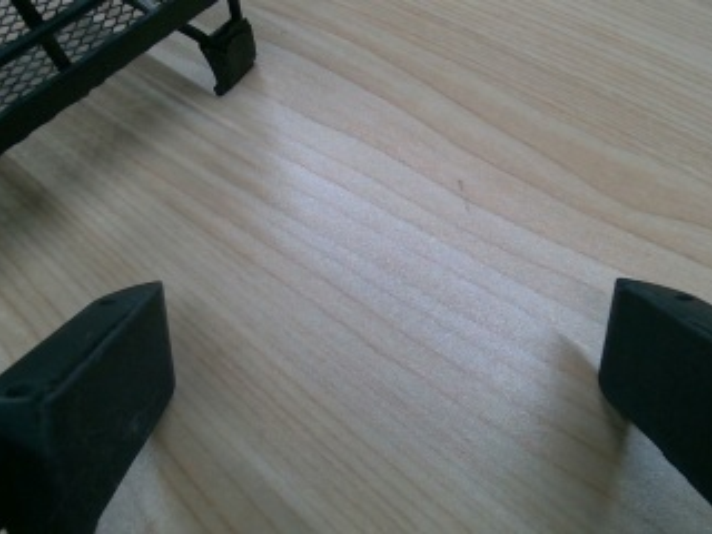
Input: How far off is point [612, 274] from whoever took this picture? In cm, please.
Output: About 11.4 cm.
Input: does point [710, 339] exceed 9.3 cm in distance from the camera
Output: Nope.
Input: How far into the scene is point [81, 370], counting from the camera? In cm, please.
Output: About 5.9 cm.
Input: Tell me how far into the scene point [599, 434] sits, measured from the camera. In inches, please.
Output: About 3.8 in.
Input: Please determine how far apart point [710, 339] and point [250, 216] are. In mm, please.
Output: About 94 mm.
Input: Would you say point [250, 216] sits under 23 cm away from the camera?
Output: Yep.
